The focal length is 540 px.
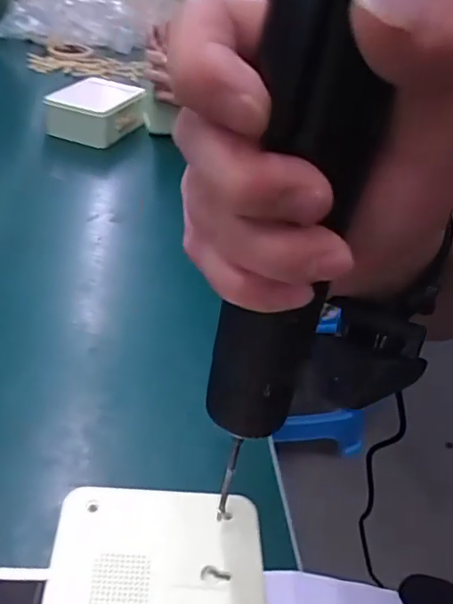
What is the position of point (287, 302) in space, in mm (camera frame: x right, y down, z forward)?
(19, 0, 168)

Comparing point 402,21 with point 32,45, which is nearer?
point 402,21

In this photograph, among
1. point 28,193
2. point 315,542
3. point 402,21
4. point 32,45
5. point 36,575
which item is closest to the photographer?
point 402,21

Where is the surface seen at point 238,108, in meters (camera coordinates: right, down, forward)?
(0.003, -0.048, 0.133)

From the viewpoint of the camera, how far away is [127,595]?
9.69 inches

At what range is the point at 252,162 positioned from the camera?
0.460ft

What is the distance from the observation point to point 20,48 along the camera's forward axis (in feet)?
3.626

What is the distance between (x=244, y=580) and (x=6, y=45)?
1.208m

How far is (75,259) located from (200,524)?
67.7cm

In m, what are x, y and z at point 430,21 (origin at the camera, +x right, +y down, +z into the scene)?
(0.042, -0.058, 0.113)

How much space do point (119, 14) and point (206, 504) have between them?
3.795 ft

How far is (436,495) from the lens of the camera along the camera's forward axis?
1.224 metres

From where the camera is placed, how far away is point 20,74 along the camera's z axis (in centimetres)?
100.4

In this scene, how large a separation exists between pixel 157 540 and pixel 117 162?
628 mm

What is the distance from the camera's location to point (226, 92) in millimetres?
132

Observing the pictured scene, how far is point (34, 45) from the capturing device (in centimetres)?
110.5

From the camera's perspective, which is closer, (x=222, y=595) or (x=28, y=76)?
(x=222, y=595)

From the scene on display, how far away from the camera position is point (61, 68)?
1.032 m

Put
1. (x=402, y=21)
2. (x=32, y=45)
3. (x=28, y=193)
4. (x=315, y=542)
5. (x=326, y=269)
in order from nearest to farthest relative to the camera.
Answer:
(x=402, y=21), (x=326, y=269), (x=28, y=193), (x=315, y=542), (x=32, y=45)

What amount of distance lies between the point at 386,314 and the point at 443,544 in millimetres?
1109

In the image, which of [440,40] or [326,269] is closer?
[440,40]

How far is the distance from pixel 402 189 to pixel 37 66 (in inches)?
42.05

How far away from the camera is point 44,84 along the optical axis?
0.979 meters
